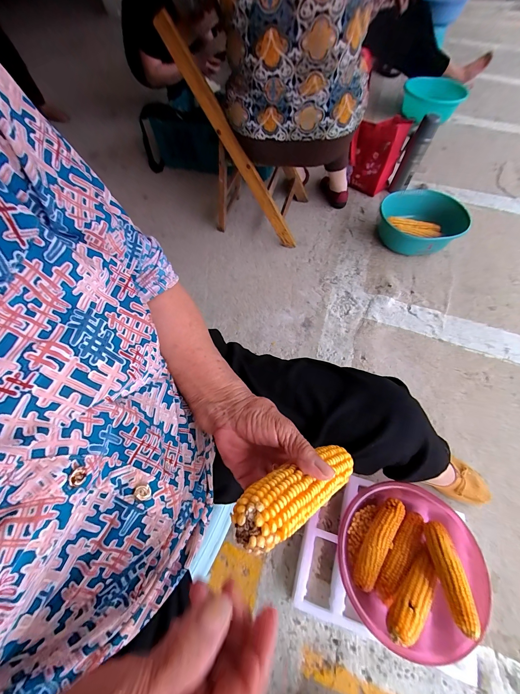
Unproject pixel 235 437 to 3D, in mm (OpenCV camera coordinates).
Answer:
(-24, 88, 256)

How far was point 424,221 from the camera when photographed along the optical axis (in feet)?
3.518

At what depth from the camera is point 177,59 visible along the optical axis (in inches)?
26.15

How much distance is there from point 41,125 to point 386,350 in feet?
2.939

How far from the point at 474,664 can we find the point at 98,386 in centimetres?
79.5

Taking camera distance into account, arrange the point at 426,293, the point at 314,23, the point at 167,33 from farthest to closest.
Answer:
the point at 426,293
the point at 167,33
the point at 314,23

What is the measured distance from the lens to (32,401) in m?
0.153

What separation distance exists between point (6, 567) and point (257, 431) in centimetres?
17.2

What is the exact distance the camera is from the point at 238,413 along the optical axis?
0.844 feet

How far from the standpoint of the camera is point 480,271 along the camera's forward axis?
40.11 inches

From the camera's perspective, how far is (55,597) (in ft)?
0.583

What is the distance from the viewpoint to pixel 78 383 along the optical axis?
16.9 cm

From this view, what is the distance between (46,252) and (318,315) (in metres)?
0.839

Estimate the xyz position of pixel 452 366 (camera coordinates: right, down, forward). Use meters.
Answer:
(0.589, 0.059, 0.802)

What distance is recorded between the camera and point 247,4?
0.547 metres

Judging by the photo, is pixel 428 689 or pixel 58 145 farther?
pixel 428 689

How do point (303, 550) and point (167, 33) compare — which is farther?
point (167, 33)

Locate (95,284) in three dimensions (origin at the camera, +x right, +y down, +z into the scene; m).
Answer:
(-0.121, -0.046, 0.193)

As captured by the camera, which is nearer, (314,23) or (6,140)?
(6,140)

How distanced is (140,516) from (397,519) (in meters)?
0.567

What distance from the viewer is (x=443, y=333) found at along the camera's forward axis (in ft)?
2.821

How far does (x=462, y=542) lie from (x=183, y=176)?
1.895 m

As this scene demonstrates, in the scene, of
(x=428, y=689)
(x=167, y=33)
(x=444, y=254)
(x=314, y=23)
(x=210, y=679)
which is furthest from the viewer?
(x=444, y=254)
